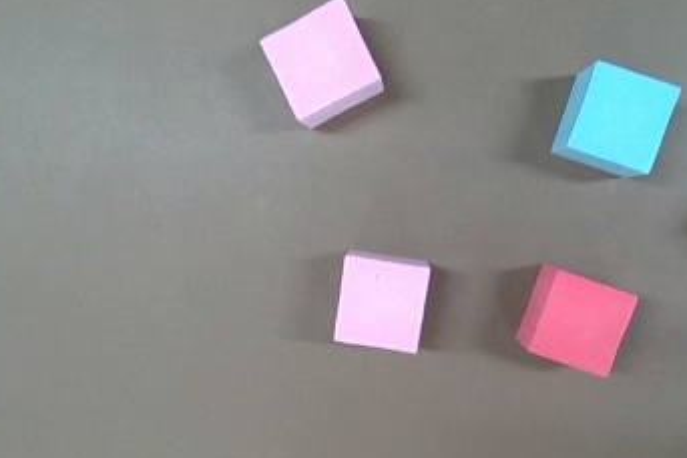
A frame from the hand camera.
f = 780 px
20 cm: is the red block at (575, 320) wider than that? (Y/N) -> N
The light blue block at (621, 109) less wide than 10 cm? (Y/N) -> Y
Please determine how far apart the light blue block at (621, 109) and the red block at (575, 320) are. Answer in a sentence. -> The real-world distance between the light blue block at (621, 109) and the red block at (575, 320) is approximately 14.4 cm.
